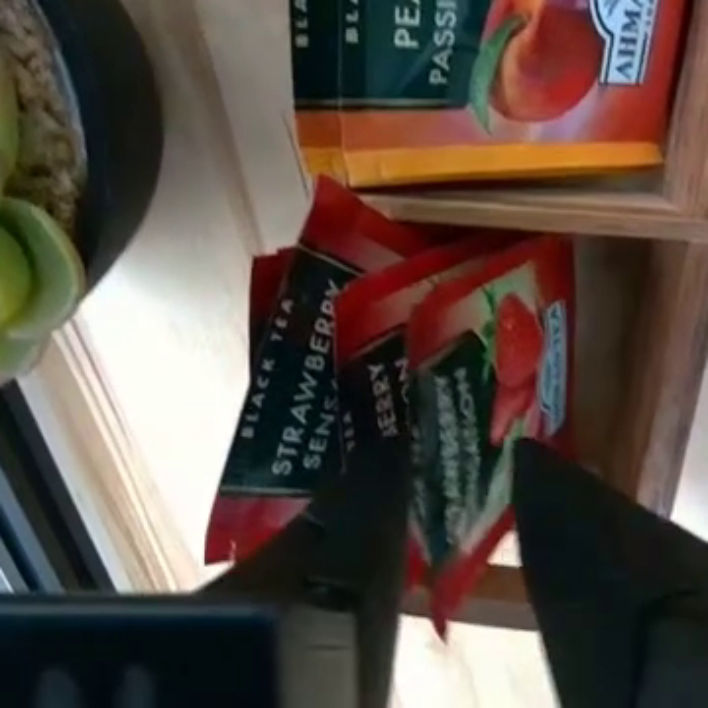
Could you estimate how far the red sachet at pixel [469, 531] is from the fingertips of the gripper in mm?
11 mm away.

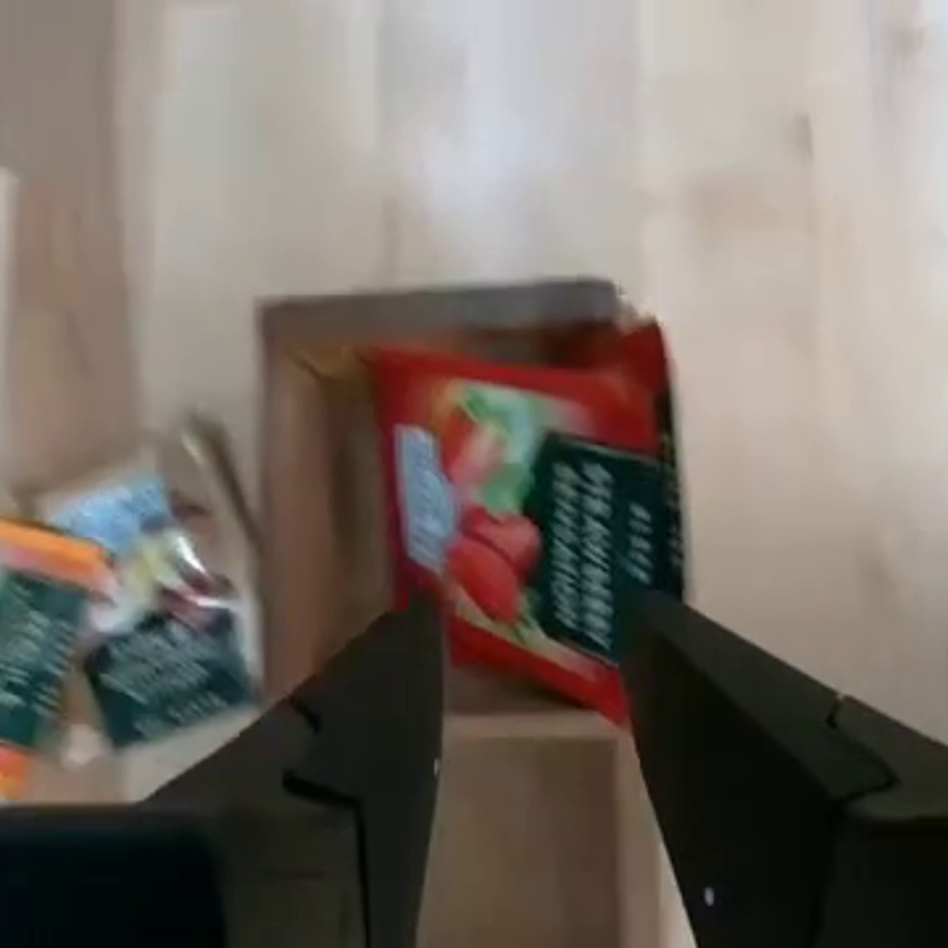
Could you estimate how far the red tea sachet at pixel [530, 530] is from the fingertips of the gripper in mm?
44 mm away.

